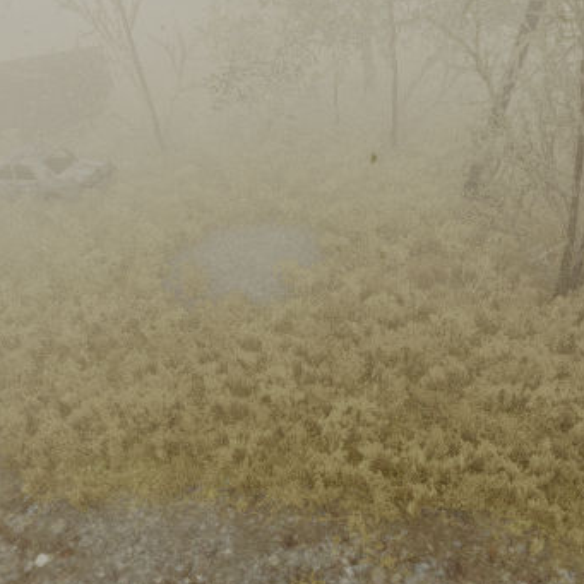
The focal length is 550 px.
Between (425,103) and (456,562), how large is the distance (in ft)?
49.2

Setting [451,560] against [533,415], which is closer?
[451,560]

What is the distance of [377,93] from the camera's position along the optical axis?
60.2ft

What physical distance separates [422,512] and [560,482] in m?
1.72

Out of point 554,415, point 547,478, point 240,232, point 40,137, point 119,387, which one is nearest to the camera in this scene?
point 547,478

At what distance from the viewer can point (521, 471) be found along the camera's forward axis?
6631mm

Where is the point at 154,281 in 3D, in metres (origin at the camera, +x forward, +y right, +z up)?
(10.48, -2.62, 0.15)

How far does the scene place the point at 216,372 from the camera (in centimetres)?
864

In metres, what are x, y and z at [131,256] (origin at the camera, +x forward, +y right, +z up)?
(11.96, -3.50, 0.73)

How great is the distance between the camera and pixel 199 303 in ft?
33.3

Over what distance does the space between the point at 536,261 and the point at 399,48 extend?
18087 millimetres

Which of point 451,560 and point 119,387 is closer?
point 451,560

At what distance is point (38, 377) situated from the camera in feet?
29.6

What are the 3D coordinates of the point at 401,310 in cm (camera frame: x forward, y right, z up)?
(904, 180, -35)

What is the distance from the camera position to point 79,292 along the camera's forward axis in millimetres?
10739

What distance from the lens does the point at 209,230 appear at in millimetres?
13059

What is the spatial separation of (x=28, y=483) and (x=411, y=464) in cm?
506

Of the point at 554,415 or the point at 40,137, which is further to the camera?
the point at 40,137

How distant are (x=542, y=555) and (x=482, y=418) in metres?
1.69

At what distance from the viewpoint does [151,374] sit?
28.1 ft

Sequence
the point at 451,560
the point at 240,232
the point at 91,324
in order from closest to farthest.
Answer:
1. the point at 451,560
2. the point at 91,324
3. the point at 240,232

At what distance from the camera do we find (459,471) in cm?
672

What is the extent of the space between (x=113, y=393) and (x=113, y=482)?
169 cm
